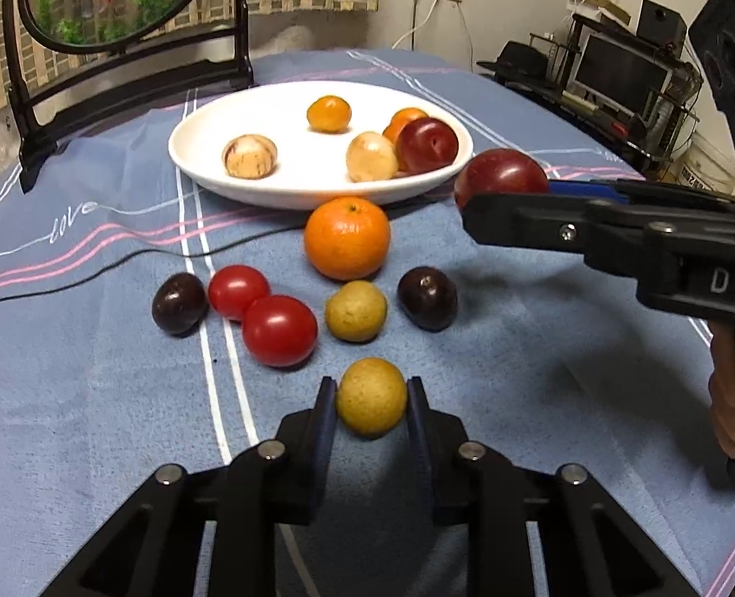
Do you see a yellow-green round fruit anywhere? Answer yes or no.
yes
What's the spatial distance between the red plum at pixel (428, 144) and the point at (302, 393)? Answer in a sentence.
The estimated distance from the point at (302, 393) to the red plum at pixel (428, 144) is 16.2 cm.
